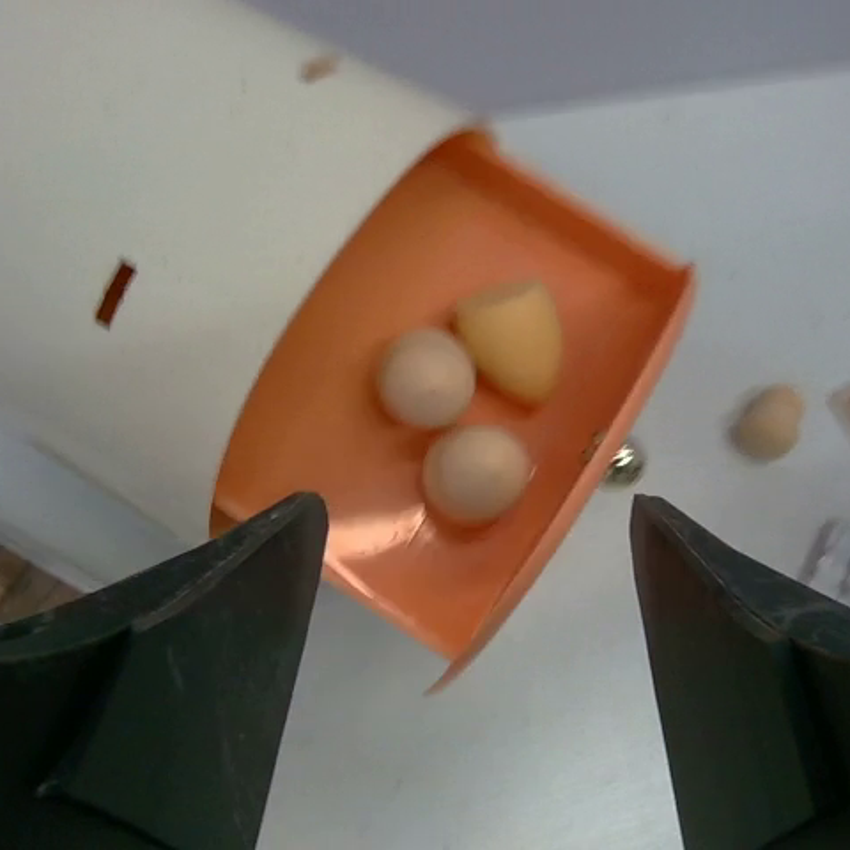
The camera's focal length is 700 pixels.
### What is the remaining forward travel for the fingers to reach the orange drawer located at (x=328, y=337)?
0.133 meters

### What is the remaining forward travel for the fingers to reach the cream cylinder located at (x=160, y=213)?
0.119 meters

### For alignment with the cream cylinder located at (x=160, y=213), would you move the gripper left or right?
Left

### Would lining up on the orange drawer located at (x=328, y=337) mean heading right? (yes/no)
No

